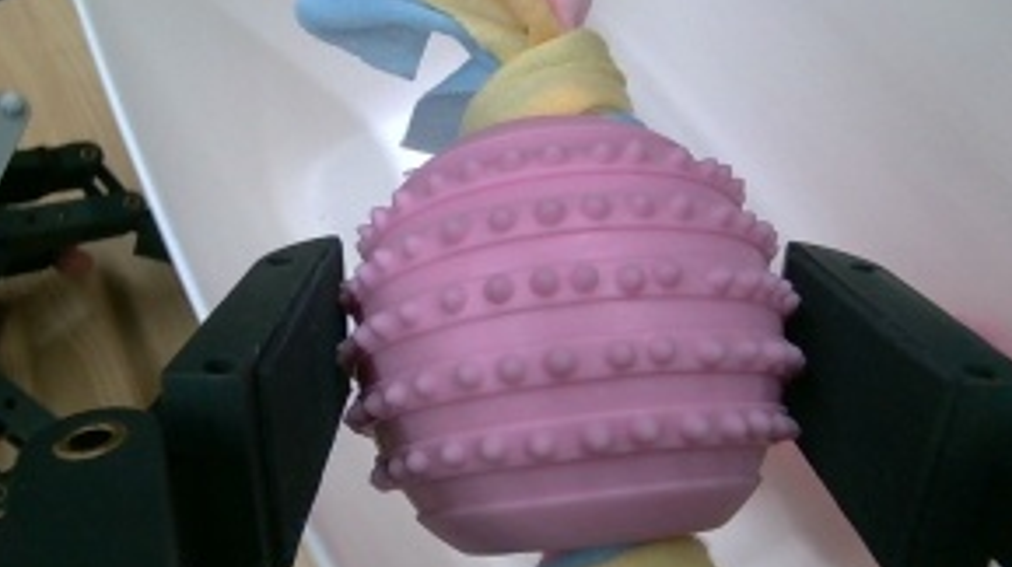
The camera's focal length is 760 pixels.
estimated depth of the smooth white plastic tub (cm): 19.2
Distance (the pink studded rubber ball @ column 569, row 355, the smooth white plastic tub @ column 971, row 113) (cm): 17.2
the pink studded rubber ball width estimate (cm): 5.1
